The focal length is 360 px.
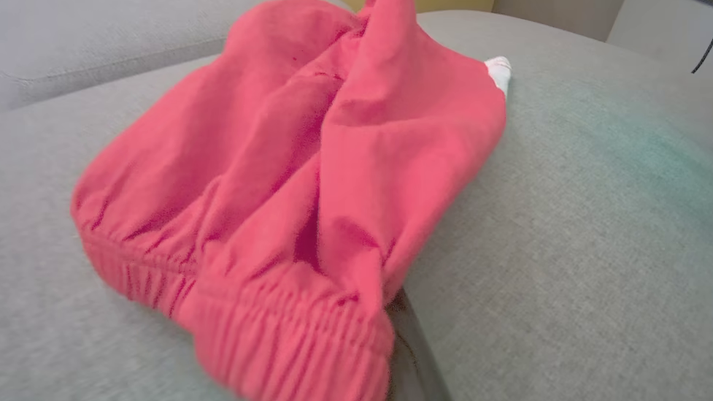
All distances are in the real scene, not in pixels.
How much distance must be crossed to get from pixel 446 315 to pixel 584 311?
58 mm

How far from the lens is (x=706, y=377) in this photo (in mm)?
123

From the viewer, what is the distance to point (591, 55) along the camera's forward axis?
39.1cm

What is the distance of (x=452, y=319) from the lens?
0.129m

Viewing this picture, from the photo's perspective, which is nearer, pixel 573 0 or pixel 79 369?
pixel 79 369

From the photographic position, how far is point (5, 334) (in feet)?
0.372

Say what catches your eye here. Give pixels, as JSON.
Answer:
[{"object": "waistband", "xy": [288, 359]}]

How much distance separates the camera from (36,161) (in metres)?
0.190

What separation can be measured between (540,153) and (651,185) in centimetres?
6.8

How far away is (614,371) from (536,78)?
264 millimetres

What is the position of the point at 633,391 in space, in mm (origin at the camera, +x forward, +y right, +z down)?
(116, 97, 67)

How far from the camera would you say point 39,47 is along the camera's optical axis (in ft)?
1.387

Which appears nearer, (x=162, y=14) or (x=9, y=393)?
(x=9, y=393)

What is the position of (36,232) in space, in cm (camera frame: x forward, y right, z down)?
(14.9, -13.7, 1.4)

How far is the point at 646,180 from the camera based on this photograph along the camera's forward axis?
0.692 ft

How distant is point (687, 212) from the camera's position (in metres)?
0.193

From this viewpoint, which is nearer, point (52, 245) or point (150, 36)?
point (52, 245)

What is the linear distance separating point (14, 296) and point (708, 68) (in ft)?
3.663
